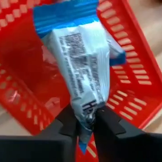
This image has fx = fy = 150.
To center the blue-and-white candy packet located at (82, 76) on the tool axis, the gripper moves 1 cm to the left and 3 cm up.
